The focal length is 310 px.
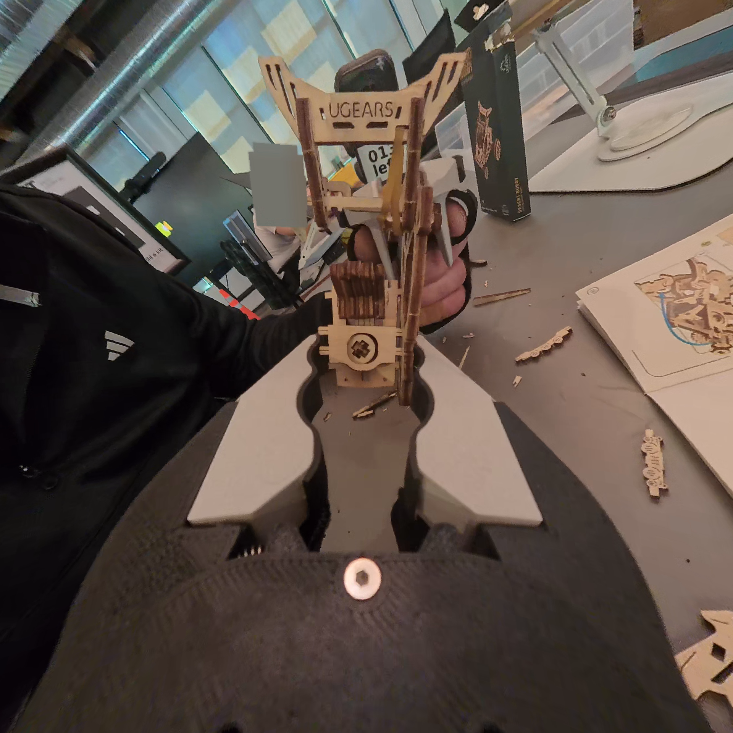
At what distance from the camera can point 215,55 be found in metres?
3.868

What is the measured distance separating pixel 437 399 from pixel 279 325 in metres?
0.360

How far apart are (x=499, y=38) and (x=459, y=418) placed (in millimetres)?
388

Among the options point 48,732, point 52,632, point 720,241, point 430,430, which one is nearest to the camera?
point 48,732

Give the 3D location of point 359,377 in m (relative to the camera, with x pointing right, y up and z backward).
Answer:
(-0.003, -0.005, -0.132)

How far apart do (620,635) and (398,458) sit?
190 mm

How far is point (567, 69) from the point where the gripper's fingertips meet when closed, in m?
0.426

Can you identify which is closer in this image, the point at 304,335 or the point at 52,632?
the point at 52,632

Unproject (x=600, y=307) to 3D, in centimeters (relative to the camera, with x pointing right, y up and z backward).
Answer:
(14.8, 3.7, -19.5)

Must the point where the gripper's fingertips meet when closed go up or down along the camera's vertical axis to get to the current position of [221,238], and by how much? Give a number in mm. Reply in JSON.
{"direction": "up", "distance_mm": 1430}

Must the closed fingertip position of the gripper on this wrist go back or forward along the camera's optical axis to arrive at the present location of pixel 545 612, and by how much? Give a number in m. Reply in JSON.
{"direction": "back", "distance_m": 0.107}

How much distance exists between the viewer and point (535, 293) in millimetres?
267

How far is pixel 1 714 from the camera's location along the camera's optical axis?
6.94 inches

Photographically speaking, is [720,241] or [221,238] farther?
[221,238]

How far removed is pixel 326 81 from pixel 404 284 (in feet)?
18.408

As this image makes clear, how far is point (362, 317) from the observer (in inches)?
4.93

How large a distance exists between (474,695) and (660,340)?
199mm

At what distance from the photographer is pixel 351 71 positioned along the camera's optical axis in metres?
0.215

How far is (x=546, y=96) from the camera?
52.1 cm

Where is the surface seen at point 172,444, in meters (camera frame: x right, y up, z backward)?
(-0.183, -0.074, -0.289)

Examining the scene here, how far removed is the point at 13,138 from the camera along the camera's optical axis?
340.5cm

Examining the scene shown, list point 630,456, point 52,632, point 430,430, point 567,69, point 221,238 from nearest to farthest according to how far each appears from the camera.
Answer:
point 430,430 → point 630,456 → point 52,632 → point 567,69 → point 221,238

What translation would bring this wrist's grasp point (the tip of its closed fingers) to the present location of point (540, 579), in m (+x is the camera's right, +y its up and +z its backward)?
(0.030, -0.052, 0.099)

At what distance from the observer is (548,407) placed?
7.42 inches

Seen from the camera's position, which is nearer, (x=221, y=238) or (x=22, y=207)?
(x=22, y=207)

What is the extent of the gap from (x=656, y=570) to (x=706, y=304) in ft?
0.442

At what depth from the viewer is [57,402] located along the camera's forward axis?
239mm
